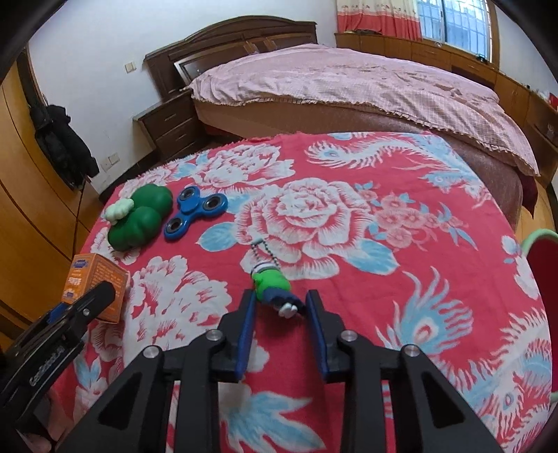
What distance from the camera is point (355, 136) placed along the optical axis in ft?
0.813

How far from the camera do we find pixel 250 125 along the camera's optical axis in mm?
1005

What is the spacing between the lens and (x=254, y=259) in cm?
16.2

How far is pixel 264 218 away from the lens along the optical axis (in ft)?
0.607

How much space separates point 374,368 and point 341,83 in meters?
0.868

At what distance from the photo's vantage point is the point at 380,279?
0.435ft

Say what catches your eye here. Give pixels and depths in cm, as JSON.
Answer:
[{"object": "bed", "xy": [348, 84], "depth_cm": 59.7}]

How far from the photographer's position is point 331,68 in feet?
2.985

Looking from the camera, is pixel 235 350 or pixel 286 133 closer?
pixel 235 350

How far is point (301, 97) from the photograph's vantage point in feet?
2.232

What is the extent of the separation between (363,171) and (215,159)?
0.193m

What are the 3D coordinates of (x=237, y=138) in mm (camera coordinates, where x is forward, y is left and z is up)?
(1223, 268, 654)

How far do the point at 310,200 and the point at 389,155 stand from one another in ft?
0.403

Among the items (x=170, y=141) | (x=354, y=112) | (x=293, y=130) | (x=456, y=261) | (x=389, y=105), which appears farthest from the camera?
(x=170, y=141)

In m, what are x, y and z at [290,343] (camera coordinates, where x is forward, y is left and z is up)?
(0.120, -0.007, -0.061)

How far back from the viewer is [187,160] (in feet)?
0.953

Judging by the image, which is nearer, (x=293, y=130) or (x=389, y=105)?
(x=389, y=105)

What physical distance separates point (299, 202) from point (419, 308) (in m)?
0.131
